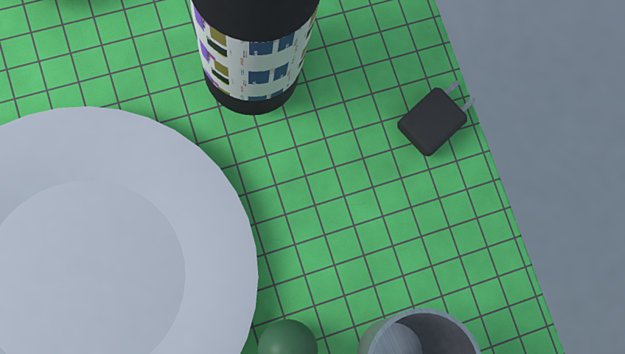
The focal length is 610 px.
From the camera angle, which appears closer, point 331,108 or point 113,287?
point 113,287

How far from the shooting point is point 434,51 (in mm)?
510

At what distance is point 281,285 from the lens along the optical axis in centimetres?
46.4

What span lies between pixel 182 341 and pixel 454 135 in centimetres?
26.5

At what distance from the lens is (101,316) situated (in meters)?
0.442

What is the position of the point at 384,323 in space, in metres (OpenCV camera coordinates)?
(0.045, 0.092, 0.386)

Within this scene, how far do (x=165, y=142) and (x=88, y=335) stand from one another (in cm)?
14.9

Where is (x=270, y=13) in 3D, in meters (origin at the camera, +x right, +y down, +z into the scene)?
(-0.021, -0.080, 0.302)

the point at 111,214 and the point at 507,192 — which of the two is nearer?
the point at 111,214

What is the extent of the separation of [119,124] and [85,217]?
73 mm

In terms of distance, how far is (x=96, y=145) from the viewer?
1.492 feet

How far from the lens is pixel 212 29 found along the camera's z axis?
1.107 feet

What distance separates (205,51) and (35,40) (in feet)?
0.563

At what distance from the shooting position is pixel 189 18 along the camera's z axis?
0.491 metres

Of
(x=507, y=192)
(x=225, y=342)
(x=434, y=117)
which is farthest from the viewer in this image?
(x=507, y=192)

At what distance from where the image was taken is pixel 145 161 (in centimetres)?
45.7

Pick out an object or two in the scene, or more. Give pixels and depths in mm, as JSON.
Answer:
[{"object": "plug", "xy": [433, 120], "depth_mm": 480}]

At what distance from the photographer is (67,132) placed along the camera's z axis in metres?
0.452
